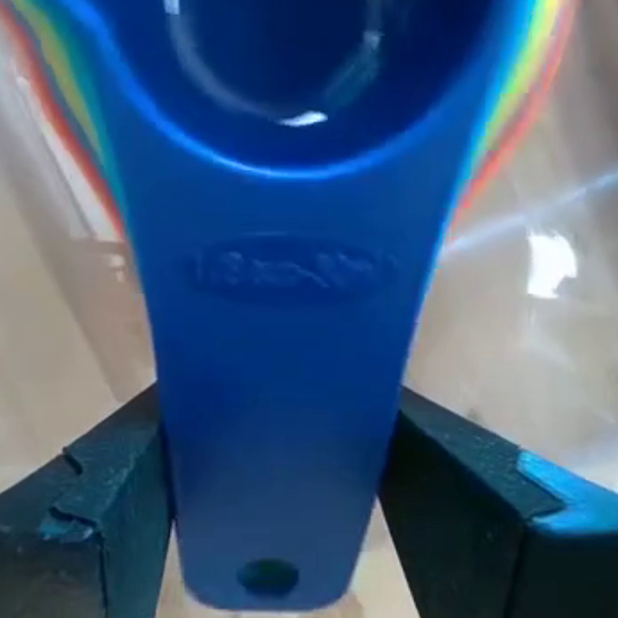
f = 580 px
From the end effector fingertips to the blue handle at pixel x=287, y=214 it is 55 millimetres.
